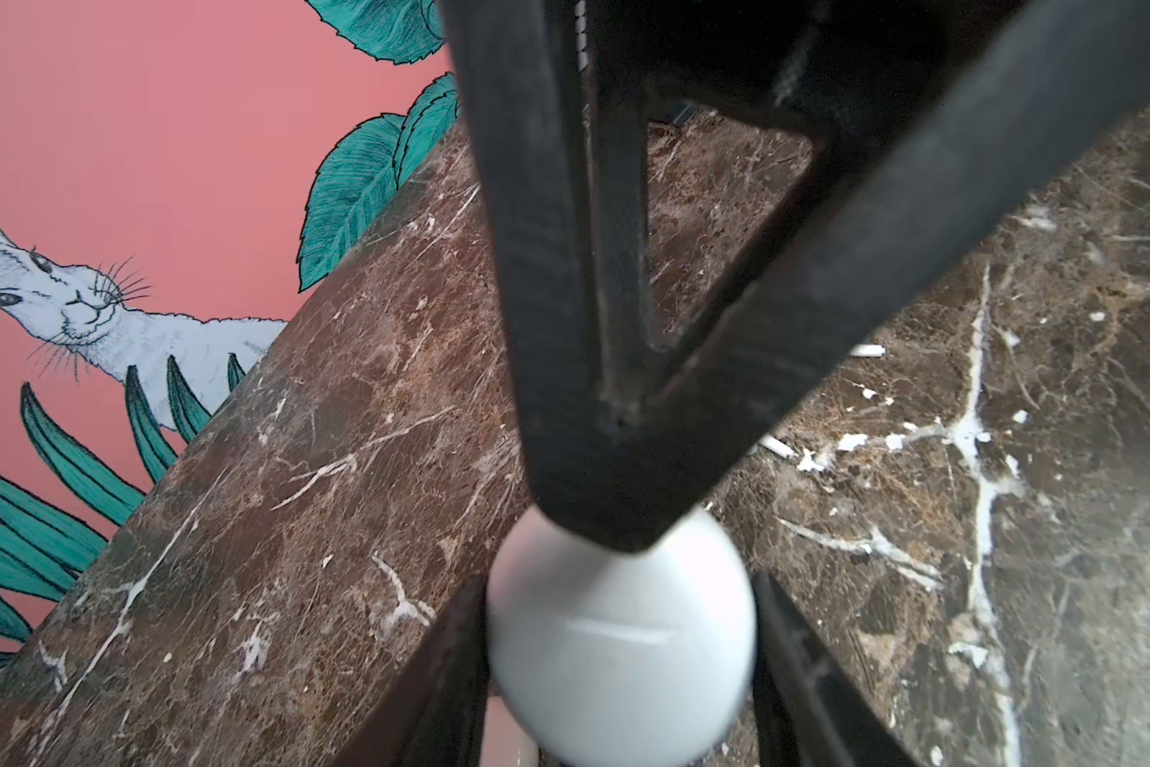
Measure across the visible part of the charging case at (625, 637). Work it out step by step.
Real span ≈ 4.5 cm
Edge pixels: (489, 638), (755, 637)
Span in pixels = √((755 - 489)² + (638 - 637)²) = 266 px
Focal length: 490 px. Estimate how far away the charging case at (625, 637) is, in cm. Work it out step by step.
Distance from the camera = focal length × real span / span in pixels = 490 × 4.5 / 266 = 8.3 cm
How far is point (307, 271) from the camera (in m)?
0.57
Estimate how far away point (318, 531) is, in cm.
35.8
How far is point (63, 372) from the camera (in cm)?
42.5
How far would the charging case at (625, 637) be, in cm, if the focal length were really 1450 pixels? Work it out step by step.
Distance from the camera = focal length × real span / span in pixels = 1450 × 4.5 / 266 = 24.5 cm
